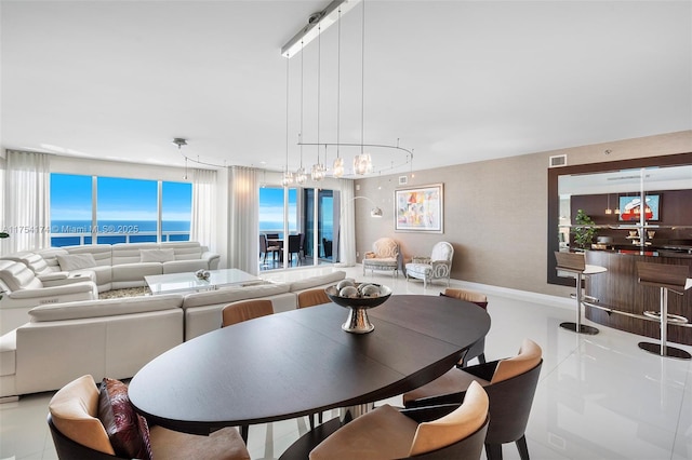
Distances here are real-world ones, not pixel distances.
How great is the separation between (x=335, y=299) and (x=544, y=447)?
166 centimetres

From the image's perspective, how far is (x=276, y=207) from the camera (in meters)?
8.76

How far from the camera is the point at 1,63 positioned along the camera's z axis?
2590 mm

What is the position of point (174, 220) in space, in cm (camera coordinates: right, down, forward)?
(-429, -23, 777)

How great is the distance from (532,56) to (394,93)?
1217mm

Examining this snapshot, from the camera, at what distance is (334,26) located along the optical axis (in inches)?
83.7

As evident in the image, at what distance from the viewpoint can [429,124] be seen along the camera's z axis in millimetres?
4125

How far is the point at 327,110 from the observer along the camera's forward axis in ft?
11.9

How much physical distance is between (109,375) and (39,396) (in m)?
0.54

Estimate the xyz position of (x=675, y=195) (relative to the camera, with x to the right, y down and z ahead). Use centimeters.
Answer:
(462, -48, 436)

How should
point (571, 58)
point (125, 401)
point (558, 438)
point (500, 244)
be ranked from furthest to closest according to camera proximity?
point (500, 244)
point (571, 58)
point (558, 438)
point (125, 401)

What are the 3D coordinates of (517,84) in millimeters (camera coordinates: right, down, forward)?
(1628, -1382, 2951)

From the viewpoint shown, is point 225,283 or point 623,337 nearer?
point 623,337

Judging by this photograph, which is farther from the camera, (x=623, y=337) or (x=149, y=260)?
(x=149, y=260)

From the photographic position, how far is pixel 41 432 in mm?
2090

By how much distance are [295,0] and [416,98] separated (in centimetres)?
178

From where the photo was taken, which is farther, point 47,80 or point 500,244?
point 500,244

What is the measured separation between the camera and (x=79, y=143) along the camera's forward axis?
5.18 metres

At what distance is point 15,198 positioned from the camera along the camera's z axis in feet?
18.5

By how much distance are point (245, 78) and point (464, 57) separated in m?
1.92

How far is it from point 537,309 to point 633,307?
1249 millimetres

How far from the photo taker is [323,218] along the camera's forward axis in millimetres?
9727

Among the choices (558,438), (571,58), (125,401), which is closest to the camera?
(125,401)
